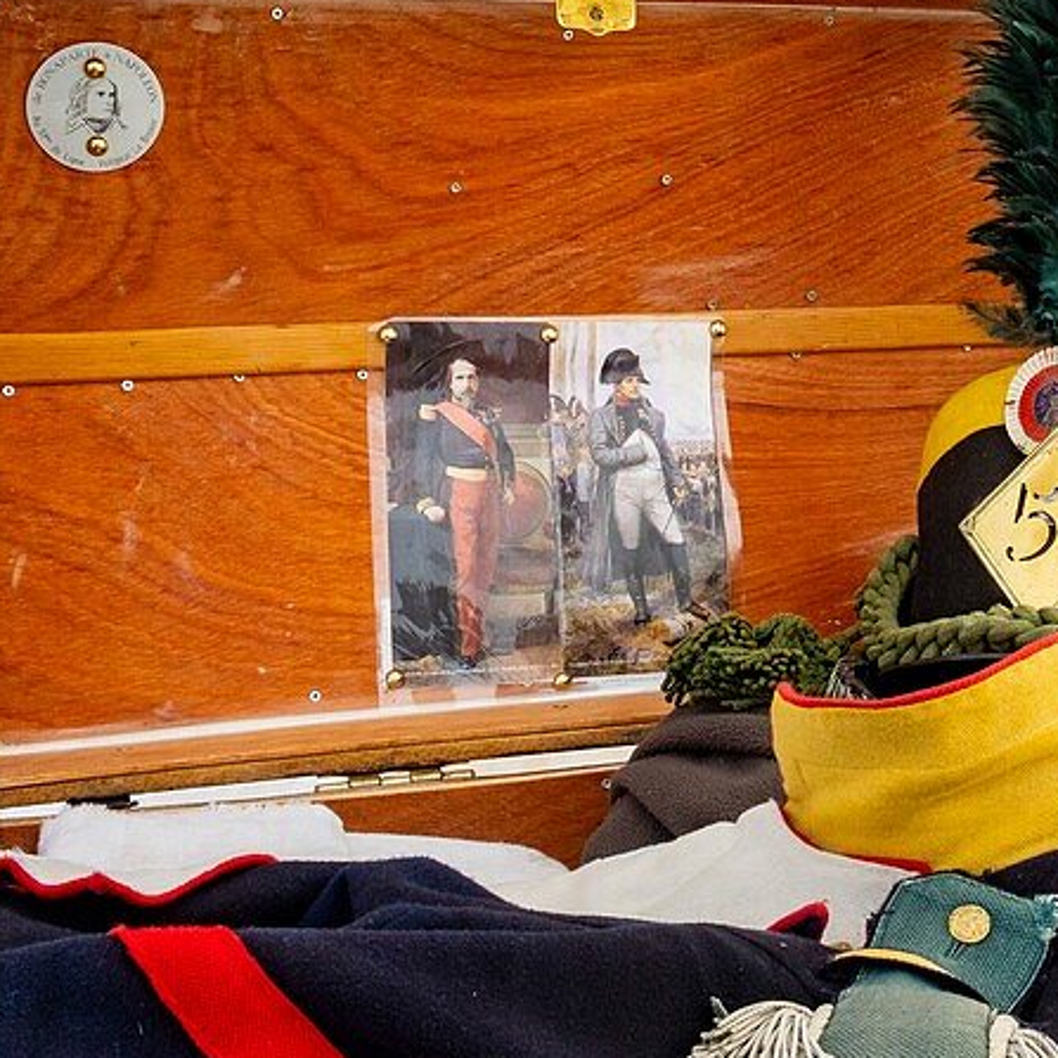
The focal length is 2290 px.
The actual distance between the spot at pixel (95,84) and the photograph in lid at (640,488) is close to 0.4 meters.
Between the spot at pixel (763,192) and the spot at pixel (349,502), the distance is 0.3 meters.
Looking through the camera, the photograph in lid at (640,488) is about 1.5 meters away.
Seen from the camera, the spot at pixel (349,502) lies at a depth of 1.5 meters.
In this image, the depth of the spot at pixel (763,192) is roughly 1.6 meters.
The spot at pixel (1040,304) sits 1.4 meters from the camera.
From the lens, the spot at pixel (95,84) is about 1.4 meters away.
